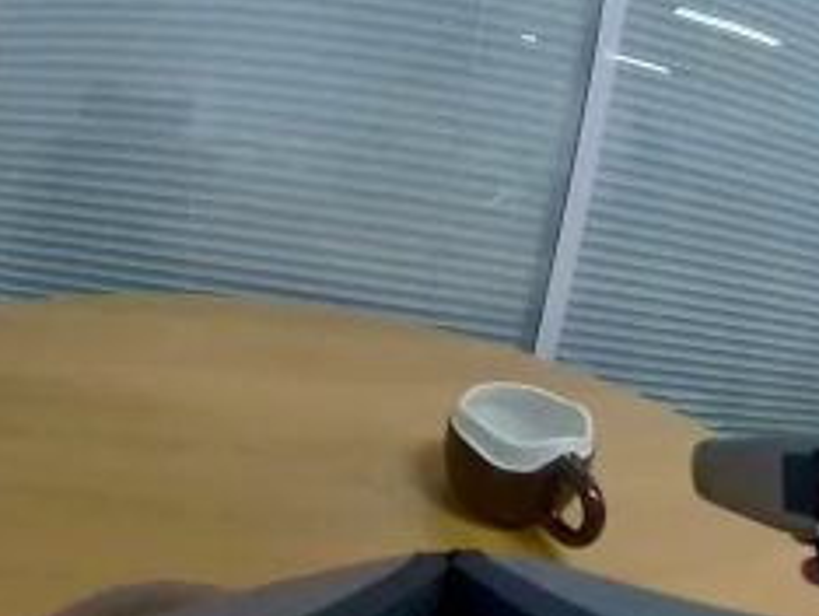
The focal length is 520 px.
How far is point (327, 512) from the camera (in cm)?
30.3
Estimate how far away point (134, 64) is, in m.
0.615
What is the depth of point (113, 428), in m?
0.336
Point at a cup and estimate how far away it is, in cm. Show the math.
Location: (519, 446)
Edges: (448, 437), (593, 477)
Apparent size = sqrt((593 - 448)^2 + (477 - 437)^2) = 150 px
True size: about 9.2 cm
Distance = focal length * true size / apparent size = 520 * 9.2 / 150 = 31.9 cm
